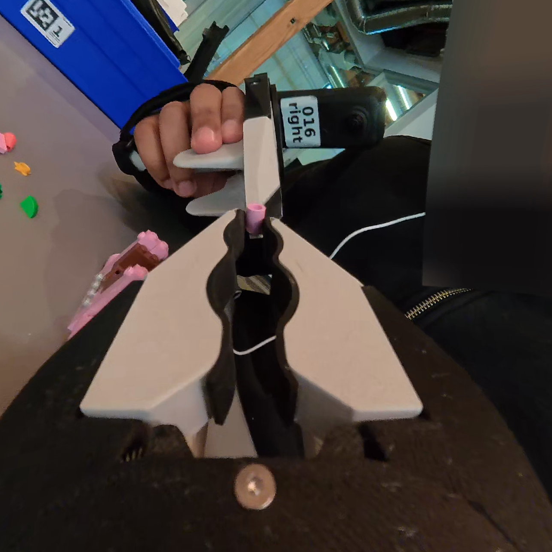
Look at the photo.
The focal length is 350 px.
The depth at the spot at x=83, y=146 is 29.5 cm.
Compared with the spot at x=335, y=254, the spot at x=383, y=70 is farther from the lens by 337.9 cm.
The z-distance from the camera to the spot at x=409, y=175 is 32.3 cm.
